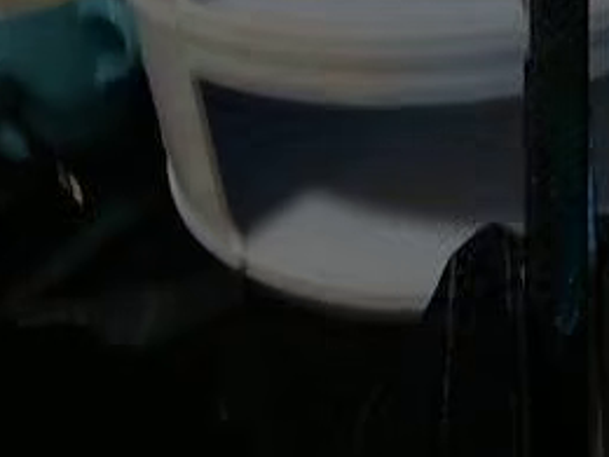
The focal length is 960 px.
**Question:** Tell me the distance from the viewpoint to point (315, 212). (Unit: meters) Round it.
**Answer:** 0.38 meters.

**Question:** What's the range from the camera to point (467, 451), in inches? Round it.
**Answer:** 3 inches.

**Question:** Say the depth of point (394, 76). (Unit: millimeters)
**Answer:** 297 millimeters.

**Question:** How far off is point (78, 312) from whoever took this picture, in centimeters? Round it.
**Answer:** 36 centimeters.

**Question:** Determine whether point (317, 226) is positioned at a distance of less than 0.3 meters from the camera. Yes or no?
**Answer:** No.

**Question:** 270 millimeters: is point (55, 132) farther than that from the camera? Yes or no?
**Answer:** Yes.

